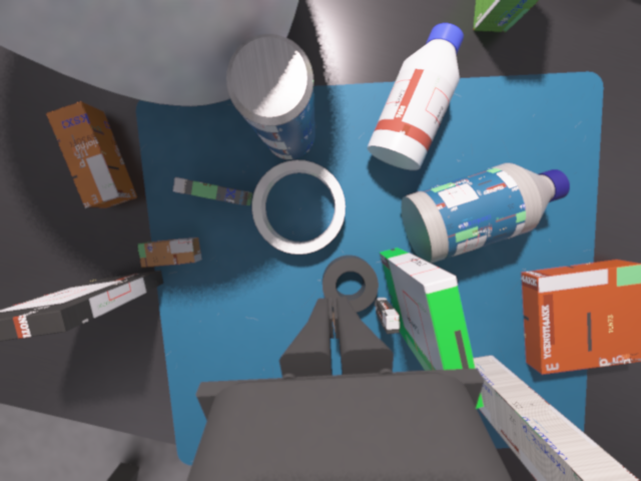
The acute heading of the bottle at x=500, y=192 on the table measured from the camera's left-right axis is 18 degrees.
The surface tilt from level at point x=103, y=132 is 90 degrees.
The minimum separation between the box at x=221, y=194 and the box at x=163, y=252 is 0.046 m.
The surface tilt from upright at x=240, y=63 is 90 degrees.
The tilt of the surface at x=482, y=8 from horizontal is 90 degrees.
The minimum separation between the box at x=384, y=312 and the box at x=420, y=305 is 0.006 m.
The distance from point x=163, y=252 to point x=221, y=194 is 0.090 m.
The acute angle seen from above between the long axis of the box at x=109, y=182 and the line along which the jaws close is 76 degrees.
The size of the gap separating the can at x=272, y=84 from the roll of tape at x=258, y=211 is 0.005 m.
